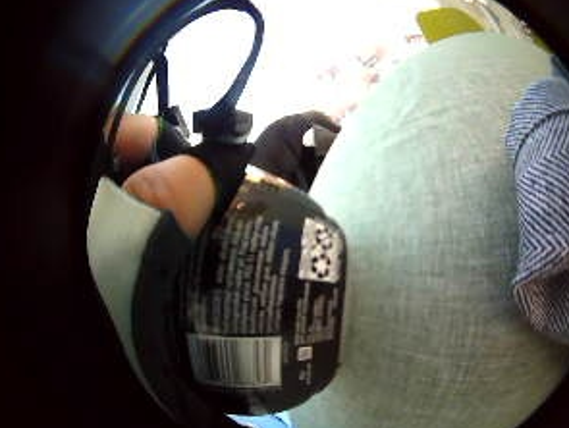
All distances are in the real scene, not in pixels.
(1) Based on this photo, what's the distance between the point at (431, 236) and the point at (413, 155)? Round it. Reply in plain English.
Solution: That's roughly 7 cm.
(2) If I'm looking through this camera, how far away is the point at (413, 155)? Round it. Reply in plain English.
Solution: The depth is 8 cm.
(3) the depth at the point at (429, 205)? Round it. Reply in plain English.
Solution: Somewhere near 6 cm.
(4) What's the distance to the point at (475, 195) from the camera position? Round it. Reply in plain English.
Solution: 4 cm.
